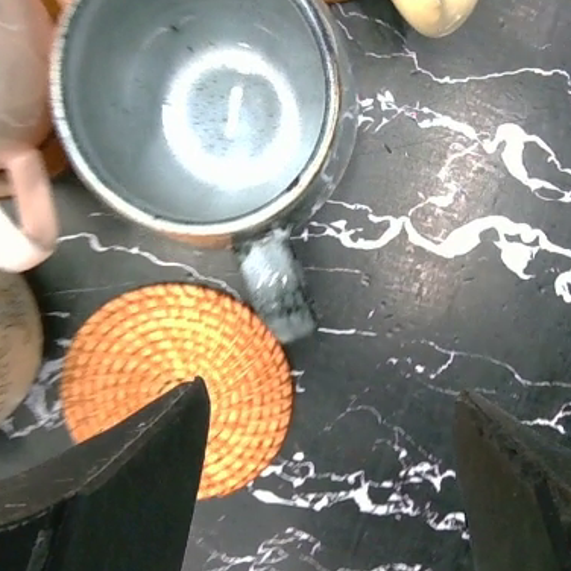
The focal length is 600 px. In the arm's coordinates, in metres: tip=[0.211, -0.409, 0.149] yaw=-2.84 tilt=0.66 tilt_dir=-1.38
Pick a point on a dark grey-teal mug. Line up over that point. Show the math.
Dark grey-teal mug: at (204, 102)
Going straight down, the gripper lands at: (307, 303)
Offset right in the image: about -0.041 m
Offset up in the image: about 0.084 m
Image right, in the arm's axes = (cos(yaw), sin(yaw)) = (cos(-2.84), sin(-2.84)) = (-0.955, -0.297)
Image up, in the arm's axes = (-sin(yaw), cos(yaw)) = (0.297, -0.955)
Move = offset right * image right + offset up * image up = -0.041 * (-0.955, -0.297) + 0.084 * (0.297, -0.955) = (0.064, -0.068) m
Goal = tip + move = (0.211, -0.409) + (0.064, -0.068) = (0.275, -0.477) m
Distance to move = sqrt(0.064^2 + (-0.068)^2) = 0.093 m
Lined up before moving (within 0.02 m)? 0.093 >= 0.02, so no
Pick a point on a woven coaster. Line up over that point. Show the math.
Woven coaster: at (164, 334)
Going straight down, the gripper lands at: (307, 303)
Offset right in the image: about -0.064 m
Offset up in the image: about -0.014 m
Image right, in the arm's axes = (cos(yaw), sin(yaw)) = (cos(-2.84), sin(-2.84)) = (-0.955, -0.297)
Image up, in the arm's axes = (-sin(yaw), cos(yaw)) = (0.297, -0.955)
Move = offset right * image right + offset up * image up = -0.064 * (-0.955, -0.297) + (-0.014) * (0.297, -0.955) = (0.057, 0.032) m
Goal = tip + move = (0.211, -0.409) + (0.057, 0.032) = (0.268, -0.377) m
Distance to move = sqrt(0.057^2 + 0.032^2) = 0.065 m
Lined up before moving (within 0.02 m)? 0.065 >= 0.02, so no
